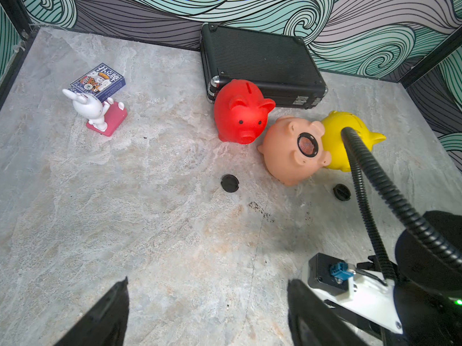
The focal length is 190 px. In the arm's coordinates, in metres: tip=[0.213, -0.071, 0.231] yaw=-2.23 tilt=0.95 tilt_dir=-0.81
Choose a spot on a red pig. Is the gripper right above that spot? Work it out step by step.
Red pig: pixel (241, 117)
Going straight down, the gripper lands at: (178, 282)
Offset right in the picture: about 0.093 m
Offset up in the picture: about 0.250 m
Picture right, in the arm's axes = (cos(yaw), sin(yaw)) = (cos(-2.23), sin(-2.23)) = (-0.612, -0.790)
Picture up, in the arm's axes = (-sin(yaw), cos(yaw)) = (0.790, -0.612)
Move = offset right * picture right + offset up * picture up = 0.093 * (-0.612, -0.790) + 0.250 * (0.790, -0.612) = (0.141, -0.226) m
Target = tip + move = (0.213, -0.071) + (0.141, -0.226) = (0.354, -0.297) m
Distance to move = sqrt(0.141^2 + (-0.226)^2) = 0.266 m
Lined up (within 0.02 m)? 0.266 >= 0.02, so no
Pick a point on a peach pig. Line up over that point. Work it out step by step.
Peach pig: pixel (291, 153)
Going straight down, the gripper lands at: (178, 282)
Offset right in the picture: about 0.180 m
Offset up in the picture: about 0.187 m
Picture right, in the arm's axes = (cos(yaw), sin(yaw)) = (cos(-2.23), sin(-2.23)) = (-0.612, -0.790)
Picture up, in the arm's axes = (-sin(yaw), cos(yaw)) = (0.790, -0.612)
Move = offset right * picture right + offset up * picture up = 0.180 * (-0.612, -0.790) + 0.187 * (0.790, -0.612) = (0.038, -0.257) m
Target = tip + move = (0.213, -0.071) + (0.038, -0.257) = (0.251, -0.328) m
Distance to move = sqrt(0.038^2 + (-0.257)^2) = 0.260 m
Lined up before moving (within 0.02 m)? 0.260 >= 0.02, so no
